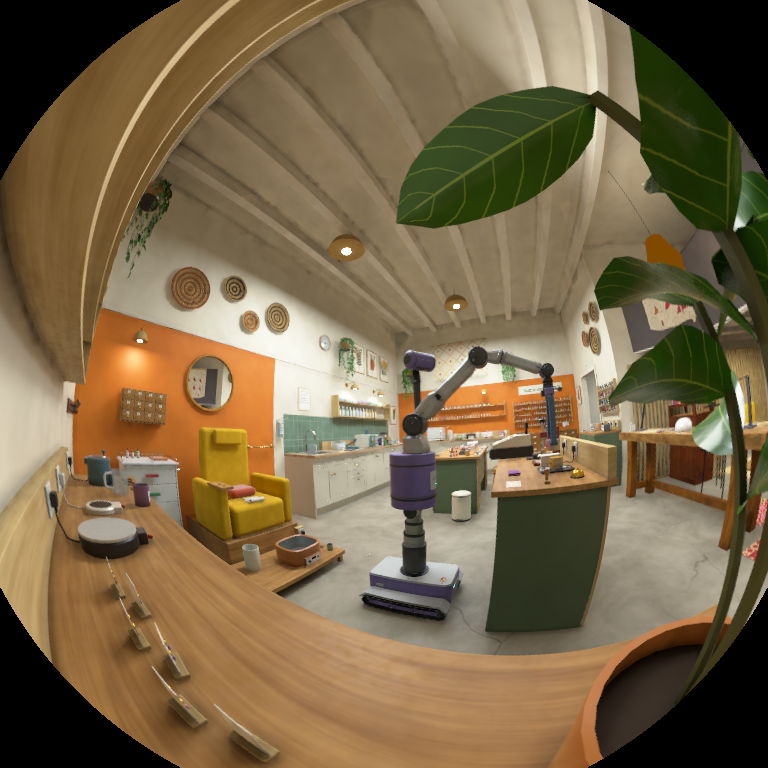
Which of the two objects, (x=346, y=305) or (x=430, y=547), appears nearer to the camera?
(x=430, y=547)

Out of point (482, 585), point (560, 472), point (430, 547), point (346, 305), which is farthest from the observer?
point (346, 305)

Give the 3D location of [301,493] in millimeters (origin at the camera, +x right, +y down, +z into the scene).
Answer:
(-1162, 1542, 3344)

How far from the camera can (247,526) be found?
5.866ft

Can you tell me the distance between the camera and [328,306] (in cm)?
501.0

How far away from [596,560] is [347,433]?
471.7 centimetres

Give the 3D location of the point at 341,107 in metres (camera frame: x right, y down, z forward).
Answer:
(-0.420, -2.734, 1.520)

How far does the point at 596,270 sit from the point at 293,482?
6.104m

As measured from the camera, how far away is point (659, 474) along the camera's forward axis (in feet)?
7.562

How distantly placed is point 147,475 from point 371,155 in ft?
12.788

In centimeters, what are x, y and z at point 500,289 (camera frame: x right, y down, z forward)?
(265.8, -215.6, 530.5)

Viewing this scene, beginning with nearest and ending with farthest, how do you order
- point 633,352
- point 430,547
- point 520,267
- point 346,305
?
point 430,547 → point 633,352 → point 520,267 → point 346,305

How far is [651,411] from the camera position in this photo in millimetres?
2558

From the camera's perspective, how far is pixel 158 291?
2.006m

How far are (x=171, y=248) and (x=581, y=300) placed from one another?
22.359ft

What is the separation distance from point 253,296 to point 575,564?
4.344 meters

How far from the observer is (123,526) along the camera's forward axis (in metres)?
0.348

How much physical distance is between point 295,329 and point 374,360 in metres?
2.731

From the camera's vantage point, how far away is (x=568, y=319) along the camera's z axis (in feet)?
17.206

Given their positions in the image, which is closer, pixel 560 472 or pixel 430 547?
pixel 560 472

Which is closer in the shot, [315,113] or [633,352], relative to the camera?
[315,113]

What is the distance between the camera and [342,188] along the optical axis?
2.690 meters

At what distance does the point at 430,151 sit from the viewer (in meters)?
0.101
